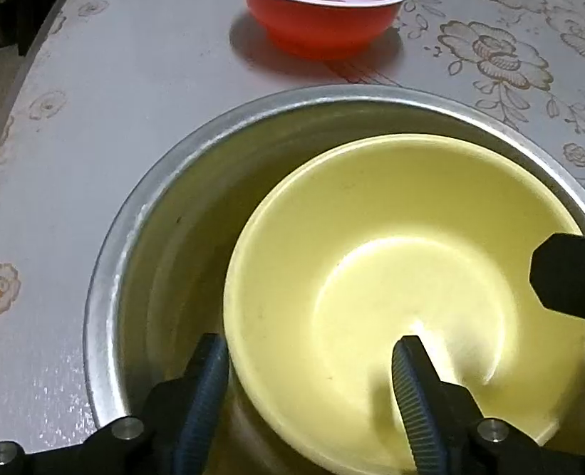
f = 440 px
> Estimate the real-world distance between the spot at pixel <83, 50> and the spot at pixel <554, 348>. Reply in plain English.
That's roughly 32.0 centimeters.
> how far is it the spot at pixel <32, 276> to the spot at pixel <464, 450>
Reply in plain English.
Roughly 18.1 centimeters.
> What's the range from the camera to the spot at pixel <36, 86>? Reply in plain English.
The depth is 24.1 centimeters.
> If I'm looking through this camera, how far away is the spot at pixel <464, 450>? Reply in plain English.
Close to 7.0 centimeters.
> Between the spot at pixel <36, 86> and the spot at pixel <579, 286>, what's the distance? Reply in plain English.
30.3 centimeters or so.
